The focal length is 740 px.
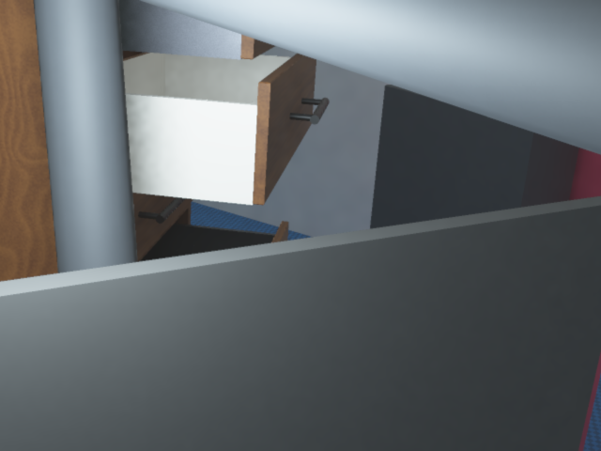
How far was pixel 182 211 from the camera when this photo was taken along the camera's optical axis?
3.914 feet

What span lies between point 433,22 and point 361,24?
3.8 cm

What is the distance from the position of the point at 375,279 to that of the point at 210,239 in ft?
2.306

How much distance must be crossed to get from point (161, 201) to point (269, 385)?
1.811ft

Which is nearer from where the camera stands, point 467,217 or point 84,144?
point 84,144

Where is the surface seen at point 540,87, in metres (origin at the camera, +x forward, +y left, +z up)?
(0.264, -0.084, 0.048)

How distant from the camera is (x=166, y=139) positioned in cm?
73.2

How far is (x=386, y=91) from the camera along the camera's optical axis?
226.4 cm

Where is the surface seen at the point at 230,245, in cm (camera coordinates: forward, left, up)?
(121.7, 11.5, -3.3)

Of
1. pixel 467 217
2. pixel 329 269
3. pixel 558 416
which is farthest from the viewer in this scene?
pixel 558 416

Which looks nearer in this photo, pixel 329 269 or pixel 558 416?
pixel 329 269

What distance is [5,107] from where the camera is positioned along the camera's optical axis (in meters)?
0.714

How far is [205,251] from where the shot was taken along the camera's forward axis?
4.022 ft

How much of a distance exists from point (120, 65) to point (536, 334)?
42.4 cm

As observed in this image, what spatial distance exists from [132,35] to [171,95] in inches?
17.64

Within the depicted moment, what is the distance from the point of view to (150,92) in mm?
1079

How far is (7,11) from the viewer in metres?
0.684

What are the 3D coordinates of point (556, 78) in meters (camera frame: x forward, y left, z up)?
(0.258, -0.088, 0.051)

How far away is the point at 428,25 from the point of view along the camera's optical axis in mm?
293

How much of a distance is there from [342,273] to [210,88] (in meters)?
0.680

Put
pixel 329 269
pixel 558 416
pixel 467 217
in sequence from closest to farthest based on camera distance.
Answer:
pixel 329 269 → pixel 467 217 → pixel 558 416

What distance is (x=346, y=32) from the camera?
32.7cm
